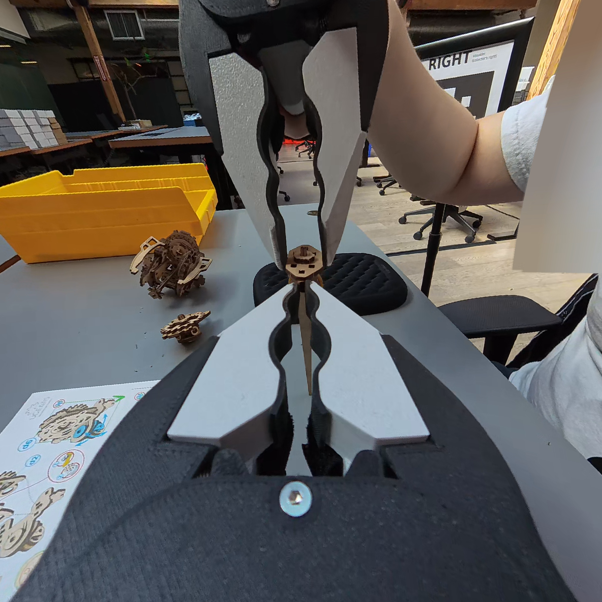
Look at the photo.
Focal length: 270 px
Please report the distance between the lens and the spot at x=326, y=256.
roughly 14.7 cm
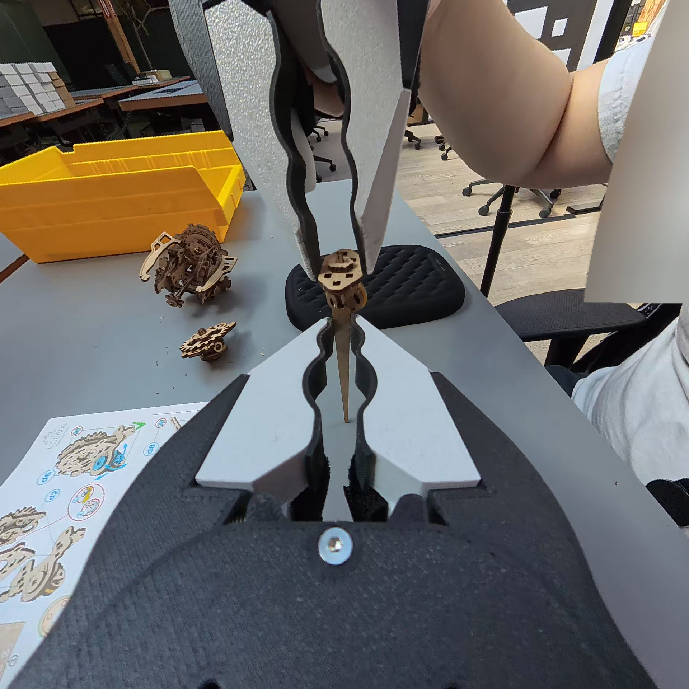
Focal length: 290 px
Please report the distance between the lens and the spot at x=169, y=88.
roughly 159.9 cm
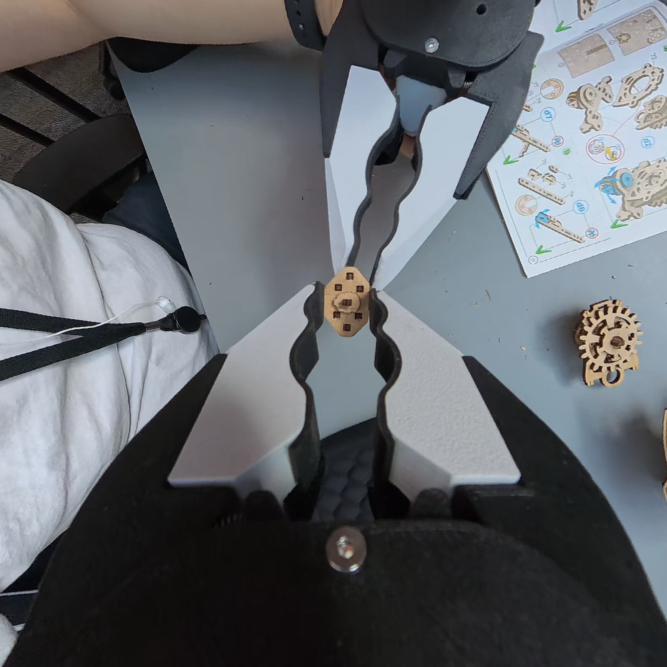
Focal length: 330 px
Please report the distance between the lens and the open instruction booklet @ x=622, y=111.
roughly 21.1 cm
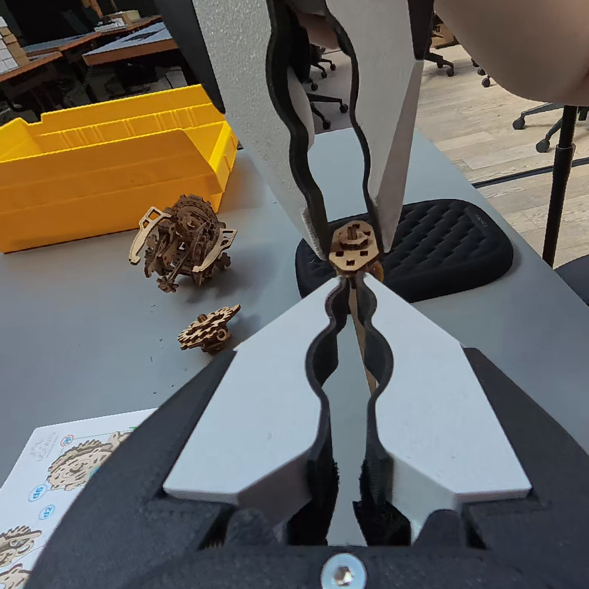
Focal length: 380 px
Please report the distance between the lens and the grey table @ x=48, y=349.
roughly 35.8 cm
